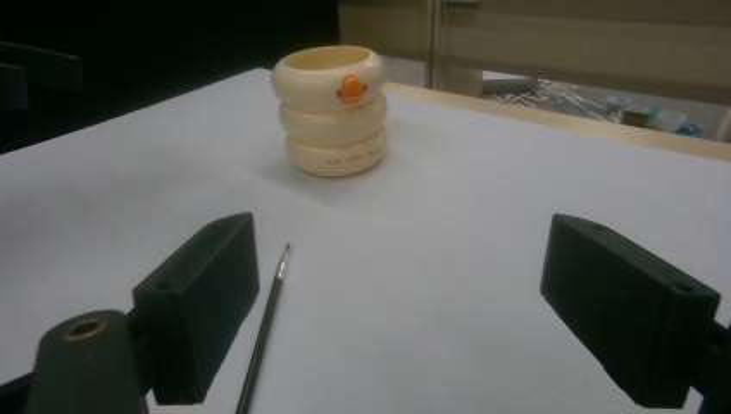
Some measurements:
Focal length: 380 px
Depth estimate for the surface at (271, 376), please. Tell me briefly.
The surface at (271, 376) has a depth from the camera of 7.8 inches.
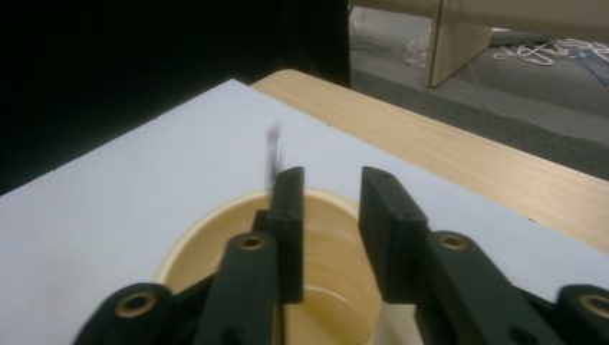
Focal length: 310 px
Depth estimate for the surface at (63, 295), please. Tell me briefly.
The surface at (63, 295) has a depth from the camera of 9.1 inches.
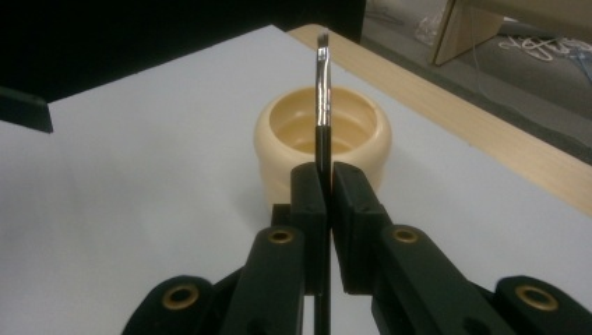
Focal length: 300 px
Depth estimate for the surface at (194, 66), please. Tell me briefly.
The surface at (194, 66) has a depth from the camera of 18.4 inches.
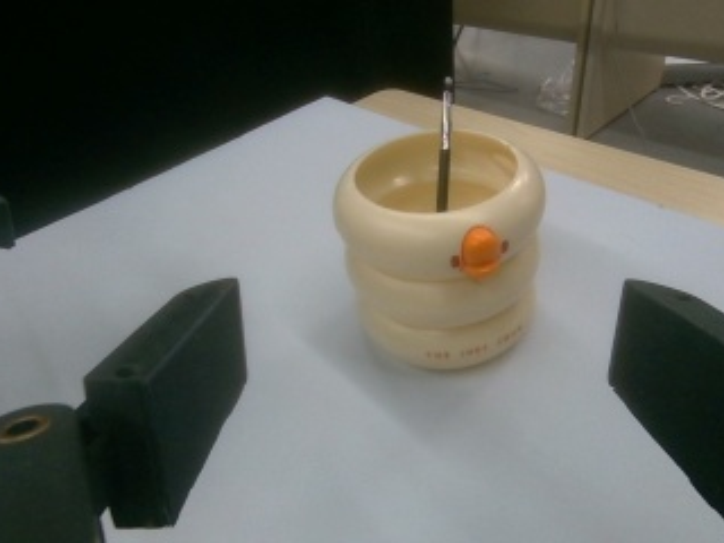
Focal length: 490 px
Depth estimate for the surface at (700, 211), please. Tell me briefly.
The surface at (700, 211) has a depth from the camera of 14.4 inches.
